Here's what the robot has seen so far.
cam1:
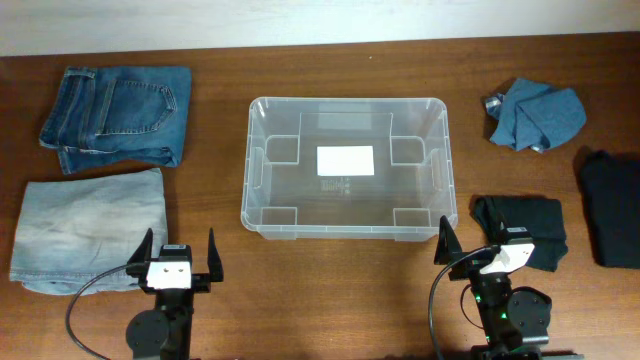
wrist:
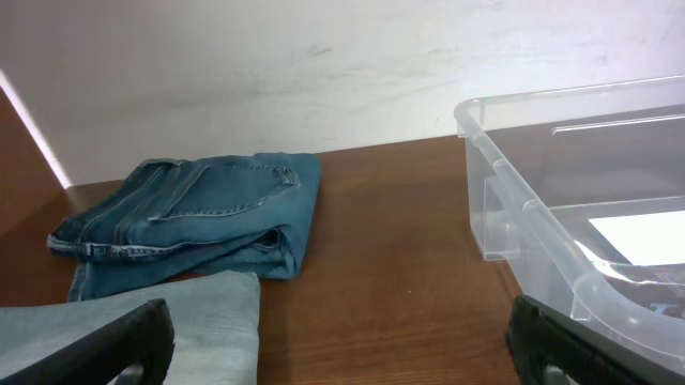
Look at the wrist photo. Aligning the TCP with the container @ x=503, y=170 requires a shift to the right.
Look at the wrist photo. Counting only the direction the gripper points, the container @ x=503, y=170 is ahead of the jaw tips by 14.3cm.
